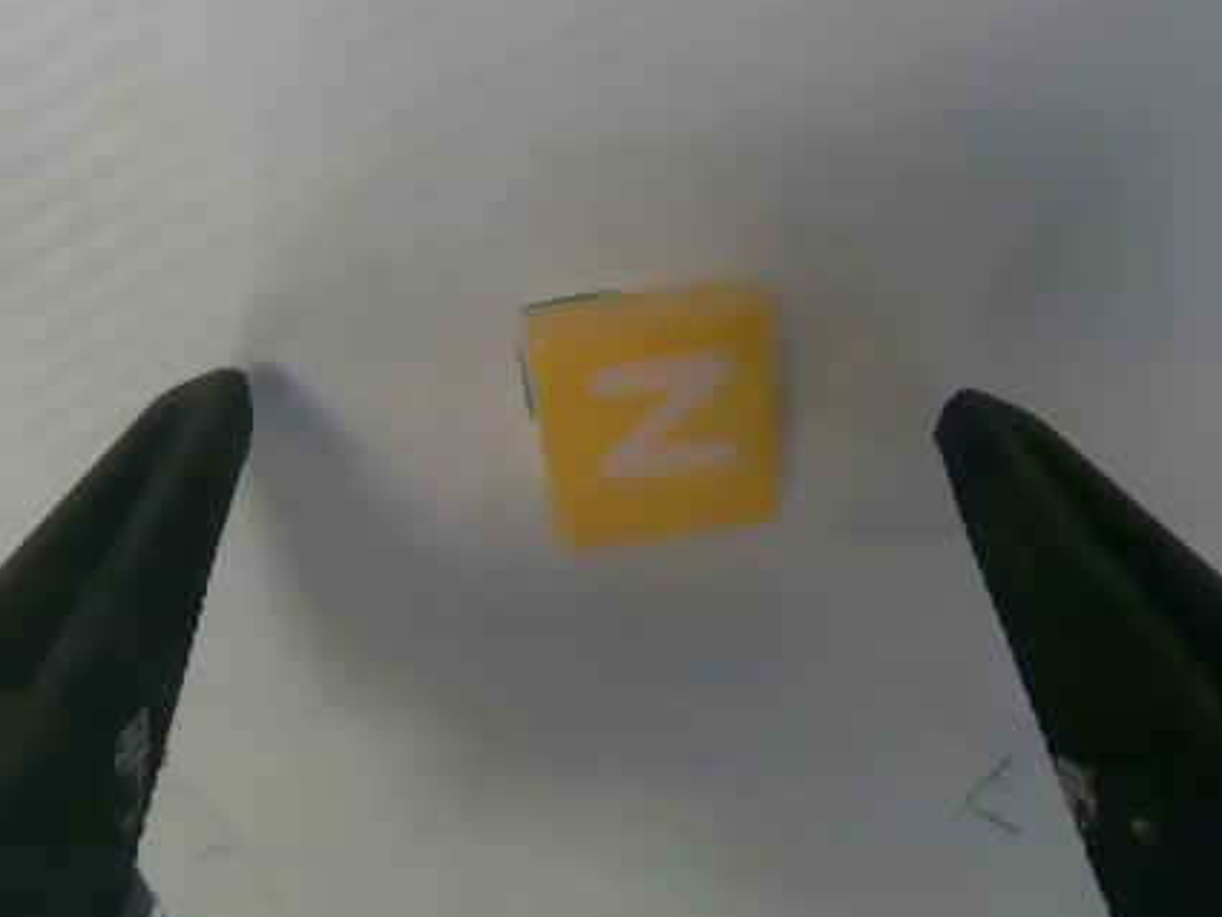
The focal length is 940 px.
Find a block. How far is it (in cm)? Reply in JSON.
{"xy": [648, 360], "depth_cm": 11.3}
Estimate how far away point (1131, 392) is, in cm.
13.6
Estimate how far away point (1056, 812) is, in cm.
16.6
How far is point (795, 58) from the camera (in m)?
0.117
